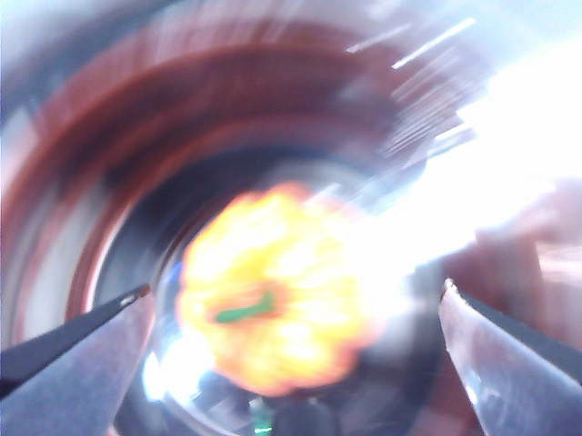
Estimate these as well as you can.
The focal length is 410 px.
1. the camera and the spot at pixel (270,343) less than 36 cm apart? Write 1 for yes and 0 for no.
1
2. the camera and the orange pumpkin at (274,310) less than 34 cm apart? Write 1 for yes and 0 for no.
1
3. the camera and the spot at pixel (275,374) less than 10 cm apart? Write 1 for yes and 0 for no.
0
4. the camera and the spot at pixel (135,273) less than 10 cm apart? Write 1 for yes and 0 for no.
0
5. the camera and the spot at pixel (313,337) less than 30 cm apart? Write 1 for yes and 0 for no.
1
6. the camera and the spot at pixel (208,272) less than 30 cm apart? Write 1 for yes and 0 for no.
1
